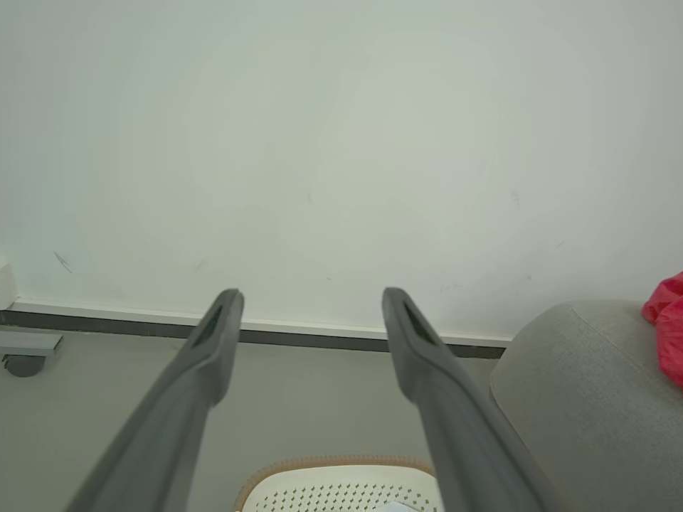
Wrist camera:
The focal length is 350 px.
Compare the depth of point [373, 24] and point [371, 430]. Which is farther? point [371, 430]
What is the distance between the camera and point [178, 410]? roughly 6.5 cm
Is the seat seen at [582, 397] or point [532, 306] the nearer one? the seat seen at [582, 397]
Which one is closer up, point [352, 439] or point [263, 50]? point [263, 50]
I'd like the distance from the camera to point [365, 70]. roughly 58.5 cm
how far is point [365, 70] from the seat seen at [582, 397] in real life roughly 59.6 cm
